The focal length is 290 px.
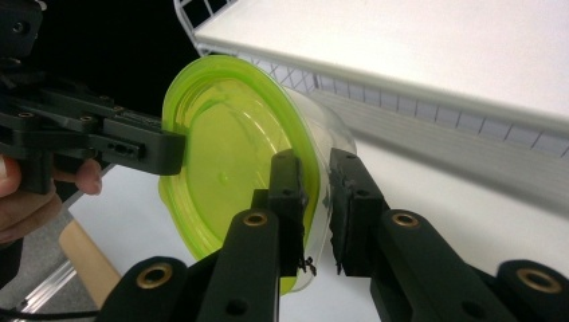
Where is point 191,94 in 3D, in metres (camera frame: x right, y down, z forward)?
(-0.043, -0.032, 0.136)

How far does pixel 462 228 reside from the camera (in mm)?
285

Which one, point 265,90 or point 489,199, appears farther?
point 489,199

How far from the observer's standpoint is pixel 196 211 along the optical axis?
169 mm

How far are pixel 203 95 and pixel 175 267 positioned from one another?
0.10m

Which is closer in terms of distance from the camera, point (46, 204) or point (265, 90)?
point (265, 90)

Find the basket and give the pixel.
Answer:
[403,94]

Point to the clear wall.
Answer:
(322, 134)

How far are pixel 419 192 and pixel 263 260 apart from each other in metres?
0.30

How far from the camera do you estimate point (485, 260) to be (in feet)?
0.87

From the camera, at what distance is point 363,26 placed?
21.2cm

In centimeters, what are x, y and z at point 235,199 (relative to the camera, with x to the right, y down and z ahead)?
(-2.5, 2.0, 15.3)

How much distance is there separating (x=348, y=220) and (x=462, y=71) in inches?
5.29

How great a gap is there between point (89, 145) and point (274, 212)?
0.388ft

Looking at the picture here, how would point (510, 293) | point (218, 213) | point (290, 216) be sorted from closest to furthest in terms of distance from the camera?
1. point (510, 293)
2. point (290, 216)
3. point (218, 213)

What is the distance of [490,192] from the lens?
29.8cm

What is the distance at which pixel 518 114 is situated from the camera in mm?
139

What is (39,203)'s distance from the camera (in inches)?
7.02

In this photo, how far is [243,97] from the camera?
0.12 meters
